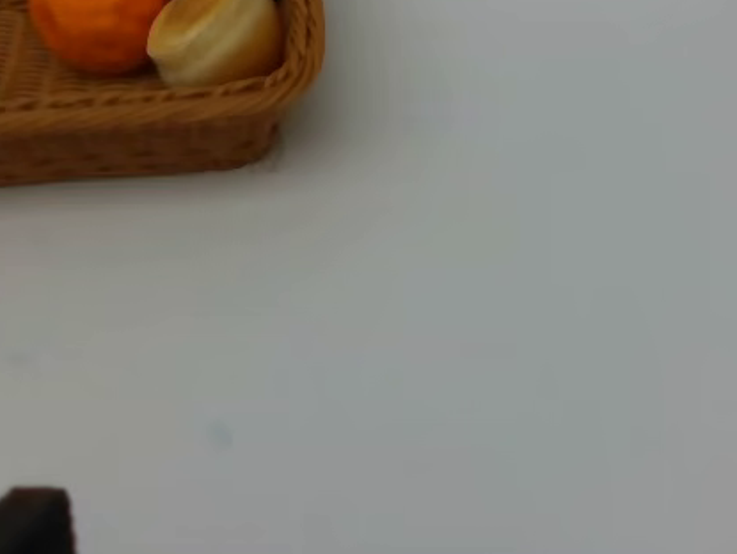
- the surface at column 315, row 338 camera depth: 46 cm
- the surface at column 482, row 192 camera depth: 51 cm
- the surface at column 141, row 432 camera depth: 44 cm
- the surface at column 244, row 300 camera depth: 48 cm
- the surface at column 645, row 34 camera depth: 58 cm
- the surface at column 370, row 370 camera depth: 45 cm
